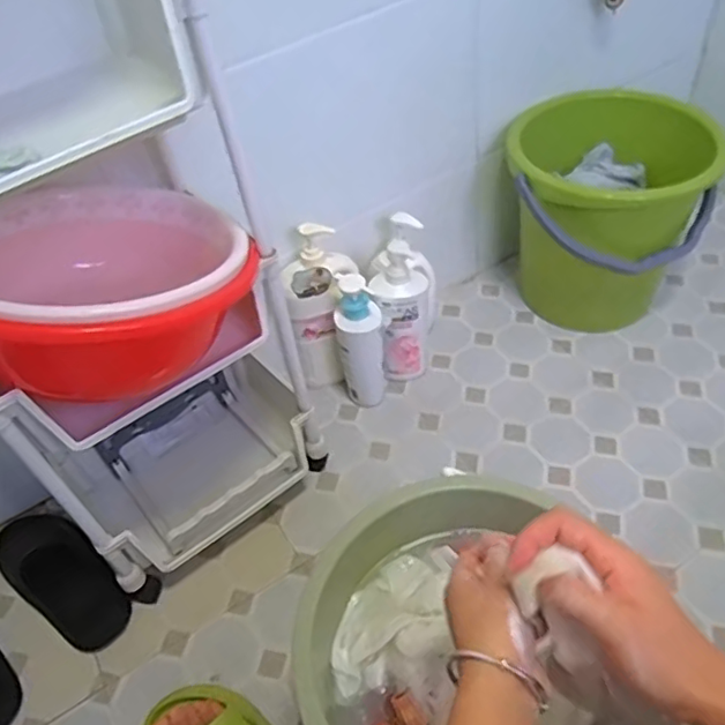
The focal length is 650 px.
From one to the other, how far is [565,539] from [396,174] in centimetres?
88.7

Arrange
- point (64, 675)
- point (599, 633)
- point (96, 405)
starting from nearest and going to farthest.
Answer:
point (599, 633) → point (96, 405) → point (64, 675)

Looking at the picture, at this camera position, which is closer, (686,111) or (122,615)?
(122,615)

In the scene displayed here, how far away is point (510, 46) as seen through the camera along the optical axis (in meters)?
1.038

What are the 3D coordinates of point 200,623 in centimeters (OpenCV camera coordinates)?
(-22.2, 35.8, 89.2)

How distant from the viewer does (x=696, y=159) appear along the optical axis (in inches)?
42.66

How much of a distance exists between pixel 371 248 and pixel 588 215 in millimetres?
395

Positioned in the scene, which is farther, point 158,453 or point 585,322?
point 585,322

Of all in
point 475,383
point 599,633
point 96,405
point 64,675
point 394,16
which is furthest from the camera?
point 475,383

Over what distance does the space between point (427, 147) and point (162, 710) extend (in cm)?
92.6

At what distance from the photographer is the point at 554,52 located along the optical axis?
1.079 metres

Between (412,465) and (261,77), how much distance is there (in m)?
0.652

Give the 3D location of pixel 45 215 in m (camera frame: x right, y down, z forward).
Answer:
(-0.362, -0.168, 0.743)

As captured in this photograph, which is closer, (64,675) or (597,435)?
(64,675)

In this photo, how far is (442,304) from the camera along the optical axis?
1247mm

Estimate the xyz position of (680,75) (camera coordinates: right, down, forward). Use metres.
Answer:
(0.653, -0.589, 1.338)

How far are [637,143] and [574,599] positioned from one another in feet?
3.249

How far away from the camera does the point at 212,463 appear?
3.430 ft

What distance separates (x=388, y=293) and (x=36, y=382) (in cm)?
53.5

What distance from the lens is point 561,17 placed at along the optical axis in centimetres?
104.5

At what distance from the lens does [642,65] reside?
4.425ft

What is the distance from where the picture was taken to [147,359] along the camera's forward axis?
0.719m

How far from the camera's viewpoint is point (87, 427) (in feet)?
2.198
